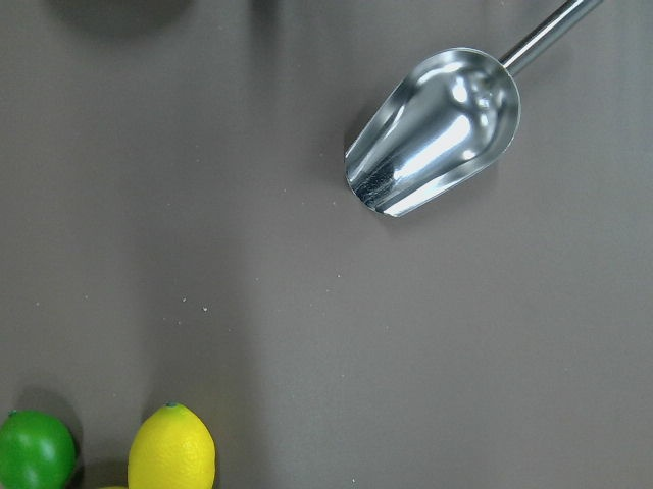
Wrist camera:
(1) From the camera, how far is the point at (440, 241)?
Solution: roughly 412 millimetres
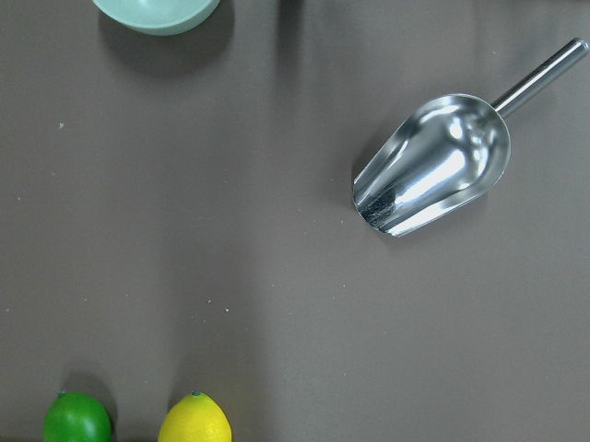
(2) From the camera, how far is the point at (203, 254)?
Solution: roughly 424 millimetres
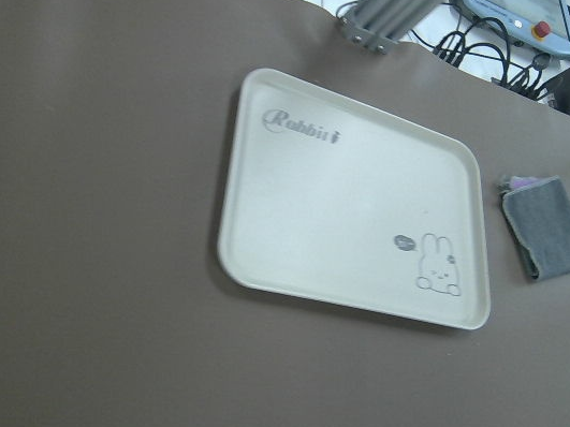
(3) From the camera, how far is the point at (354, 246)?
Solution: roughly 487 millimetres
